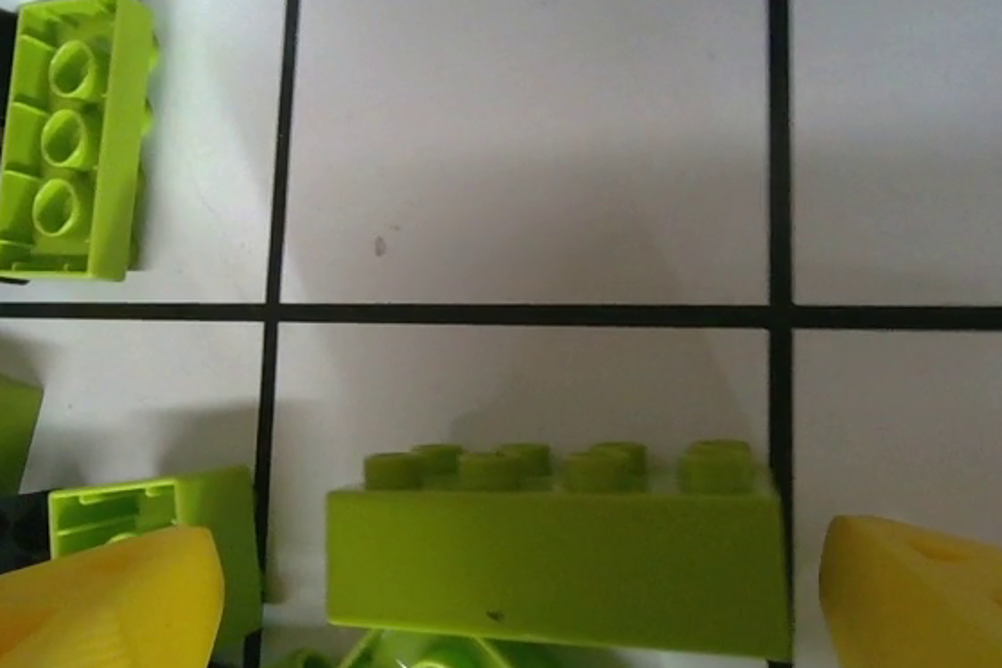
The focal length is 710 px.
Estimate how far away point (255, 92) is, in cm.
15.6
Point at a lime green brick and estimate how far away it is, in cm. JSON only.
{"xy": [591, 548], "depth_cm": 9.0}
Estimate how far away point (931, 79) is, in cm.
11.2
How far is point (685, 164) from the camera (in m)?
0.123
